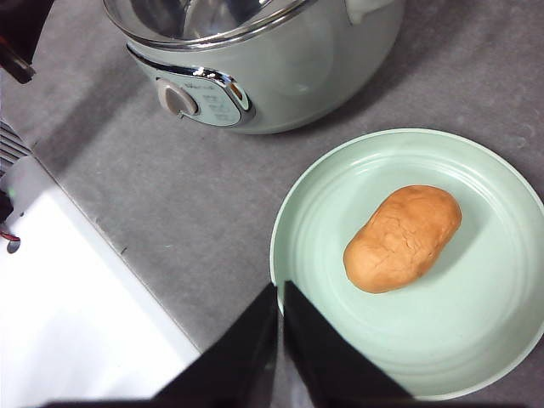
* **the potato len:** 3.5 in
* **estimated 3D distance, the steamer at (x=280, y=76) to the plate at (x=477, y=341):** 9.1 in
